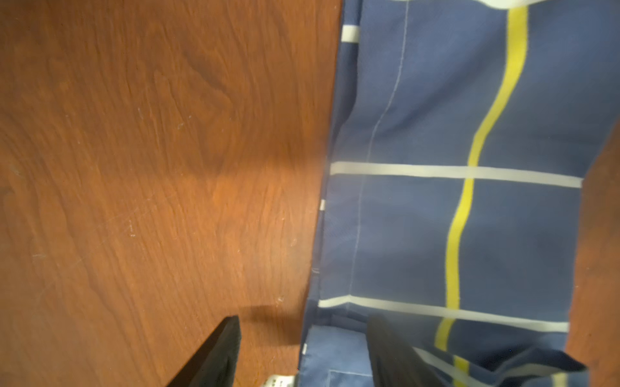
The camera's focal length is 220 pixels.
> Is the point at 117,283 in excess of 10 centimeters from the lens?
Yes.
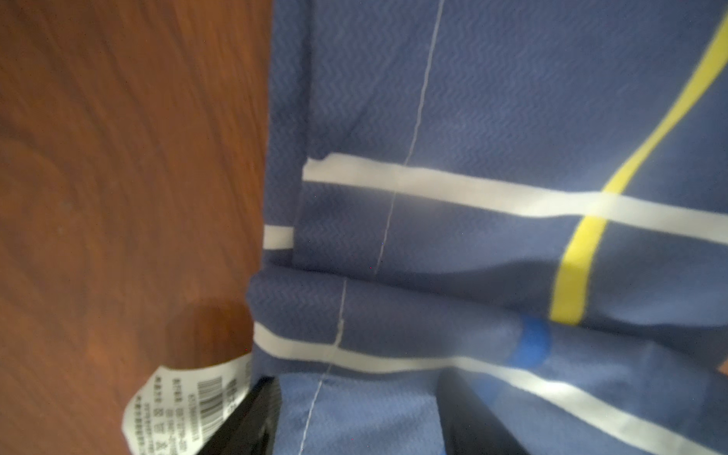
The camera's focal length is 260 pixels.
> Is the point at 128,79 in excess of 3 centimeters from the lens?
Yes.
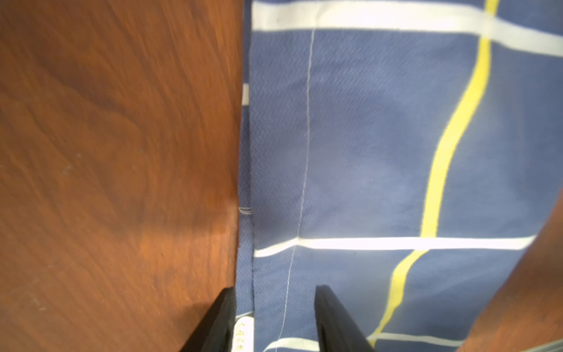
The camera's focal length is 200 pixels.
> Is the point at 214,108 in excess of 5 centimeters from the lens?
Yes.
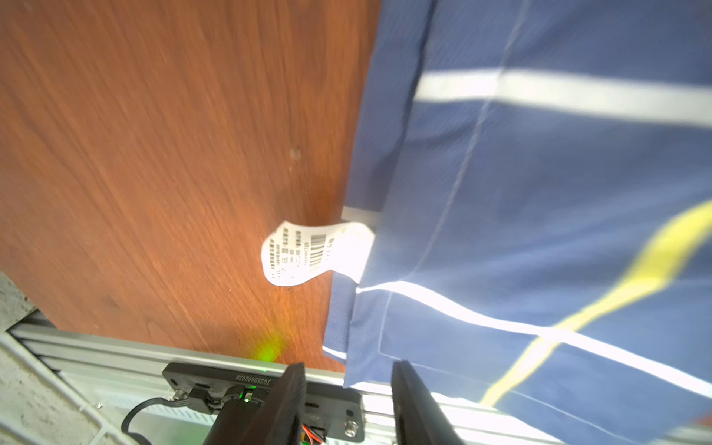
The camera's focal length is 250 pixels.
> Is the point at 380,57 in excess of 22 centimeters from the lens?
No.
